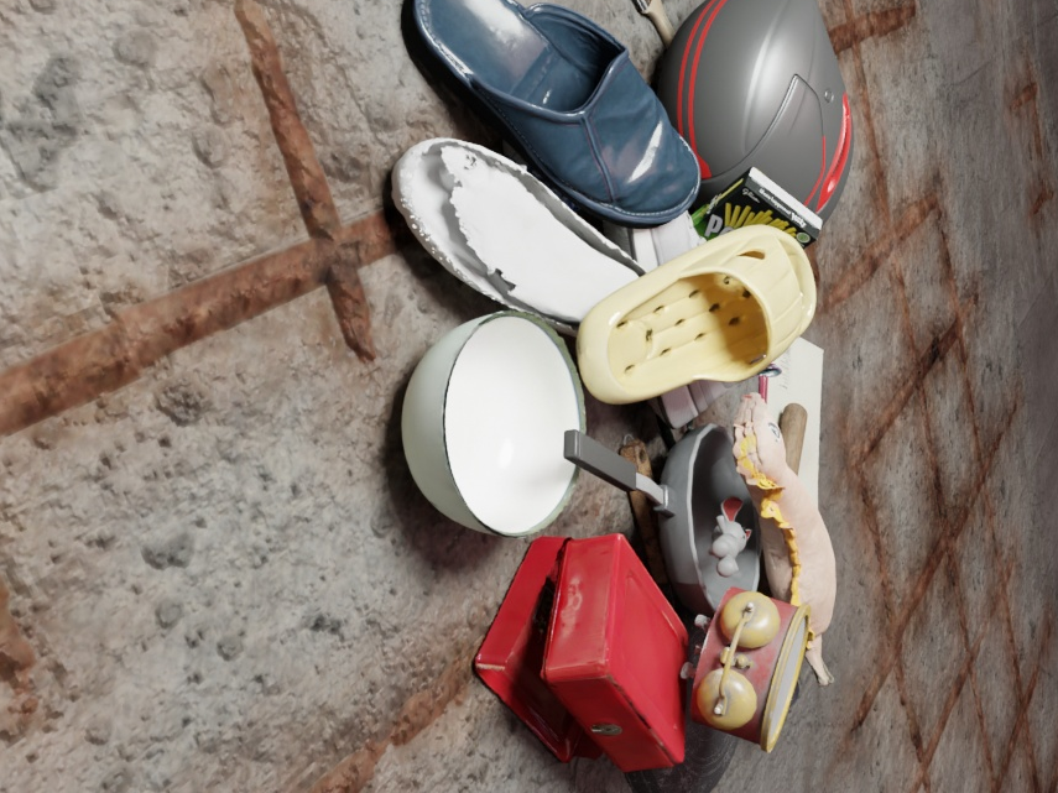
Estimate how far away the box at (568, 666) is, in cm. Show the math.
Endpoints: (622, 534), (623, 771)
Actual size ≈ 18.1 cm
Size in the image = √((623 - 622)² + (771 - 534)²) = 237 px
Focal length ≈ 1140 px
Depth = focal length · actual size / size in the image = 1140 · 18.1 / 237 = 87.1 cm
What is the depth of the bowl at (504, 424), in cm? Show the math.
Endpoints: (508, 310), (508, 537)
Actual size ≈ 15.7 cm
Size in the image = 537 - 310 = 227 px
Depth = focal length · actual size / size in the image = 1140 · 15.7 / 227 = 78.8 cm
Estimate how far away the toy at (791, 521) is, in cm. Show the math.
Endpoints: (751, 393), (830, 684)
Actual size ≈ 27.1 cm
Size in the image = √((830 - 751)² + (684 - 393)²) = 302 px
Depth = focal length · actual size / size in the image = 1140 · 27.1 / 302 = 102.3 cm
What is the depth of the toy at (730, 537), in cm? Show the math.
Endpoints: (738, 497), (722, 576)
Actual size ≈ 6.8 cm
Size in the image = √((738 - 722)² + (576 - 497)²) = 81 px
Depth = focal length · actual size / size in the image = 1140 · 6.8 / 81 = 95.7 cm
